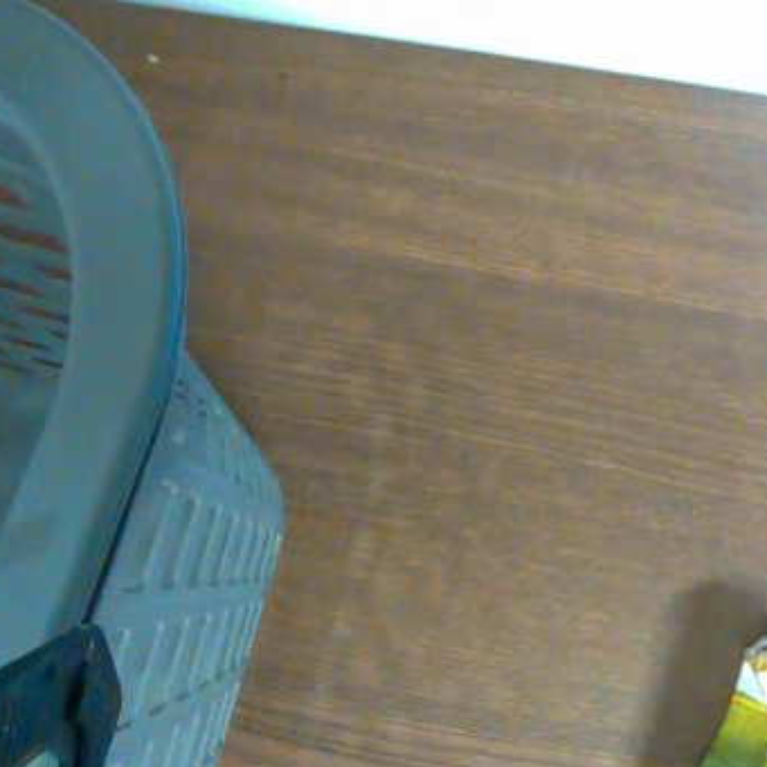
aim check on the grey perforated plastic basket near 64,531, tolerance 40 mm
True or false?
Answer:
false
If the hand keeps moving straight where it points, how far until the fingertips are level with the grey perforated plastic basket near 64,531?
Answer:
2.8 cm
